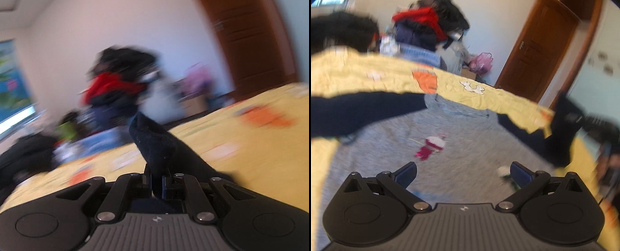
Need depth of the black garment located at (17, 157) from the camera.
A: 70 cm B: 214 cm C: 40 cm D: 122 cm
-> A
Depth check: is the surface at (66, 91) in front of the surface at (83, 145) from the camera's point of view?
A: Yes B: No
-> B
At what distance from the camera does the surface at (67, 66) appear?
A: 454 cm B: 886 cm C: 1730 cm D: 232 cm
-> D
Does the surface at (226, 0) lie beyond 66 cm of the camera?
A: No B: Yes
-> B
